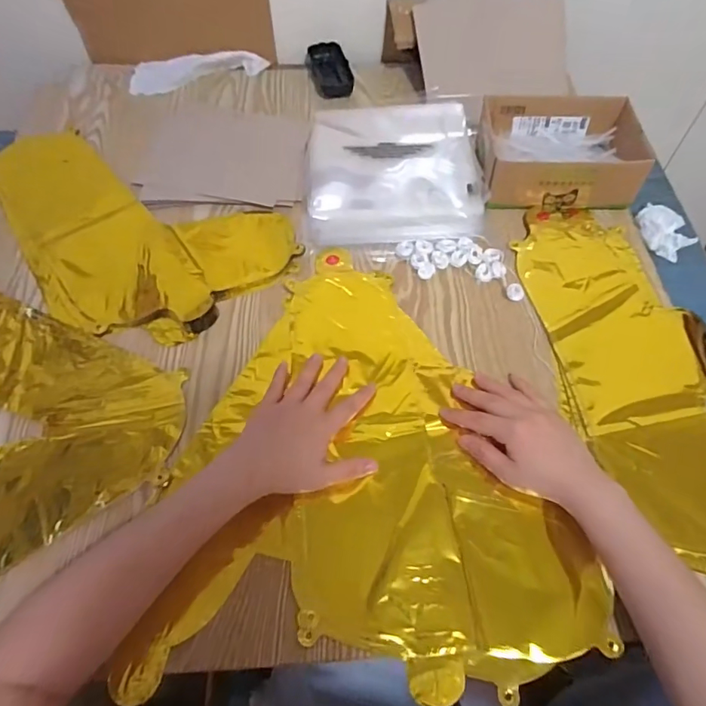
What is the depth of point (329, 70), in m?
0.72
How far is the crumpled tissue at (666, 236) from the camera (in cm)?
59.2
